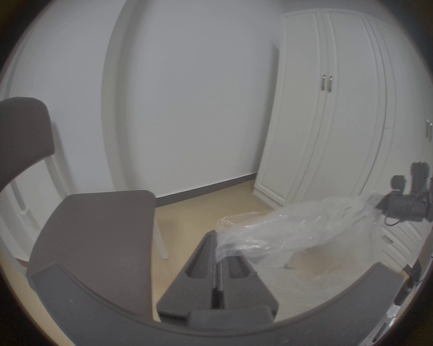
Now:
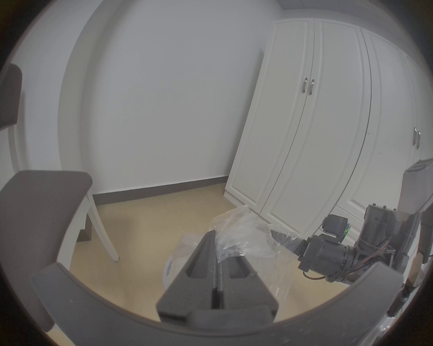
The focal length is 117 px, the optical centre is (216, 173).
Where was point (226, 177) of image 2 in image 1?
[253, 175]
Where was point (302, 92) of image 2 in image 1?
[321, 89]
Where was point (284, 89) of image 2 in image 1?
[303, 88]
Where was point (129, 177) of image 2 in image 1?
[168, 184]
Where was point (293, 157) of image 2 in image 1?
[317, 155]
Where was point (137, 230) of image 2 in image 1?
[181, 230]
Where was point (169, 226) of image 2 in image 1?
[208, 224]
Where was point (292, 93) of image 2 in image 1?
[312, 92]
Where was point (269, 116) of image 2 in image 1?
[292, 116]
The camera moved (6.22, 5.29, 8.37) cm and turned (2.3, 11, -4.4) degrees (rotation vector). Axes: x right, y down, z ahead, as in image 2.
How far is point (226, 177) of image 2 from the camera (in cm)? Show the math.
Match in image 1: (253, 175)
Lens distortion: small
Corrected for the turn = (253, 175) rotated by (-2.3, -11, 4.4) degrees = (229, 181)
Shift in y = 181 - 177 = 4 px, too small to triangulate
Estimated depth ≈ 138.0 cm
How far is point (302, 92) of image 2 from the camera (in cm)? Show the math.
Match in image 1: (321, 89)
Lens distortion: too large to triangulate
Estimated depth ≈ 53.5 cm
